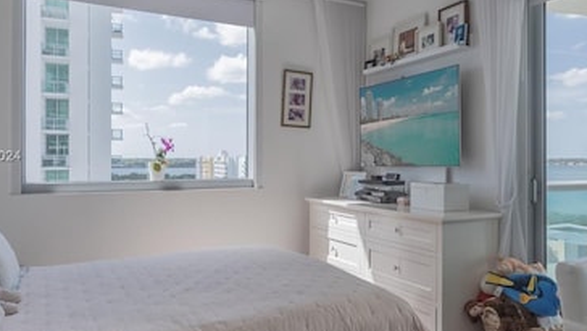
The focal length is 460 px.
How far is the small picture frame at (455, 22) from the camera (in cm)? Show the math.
Edges: (461, 0), (461, 44)
Real size: about 31.1 cm
Size in pixels = 44 - 0 = 44 px
Depth = focal length * real size / size in pixels = 460 * 31.1 / 44 = 325.1 cm
